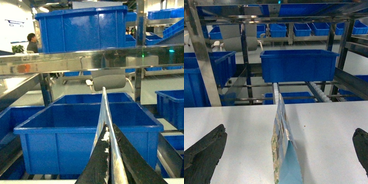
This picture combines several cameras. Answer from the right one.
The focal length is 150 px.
> After going 5.7 inches forward, am I still short of the standing flower gift bag at (282, 153)?
No
> wrist view, how much up or down to line the jaws with the standing flower gift bag at (282, 153) (inches)? Round it.
Move 6 inches down.
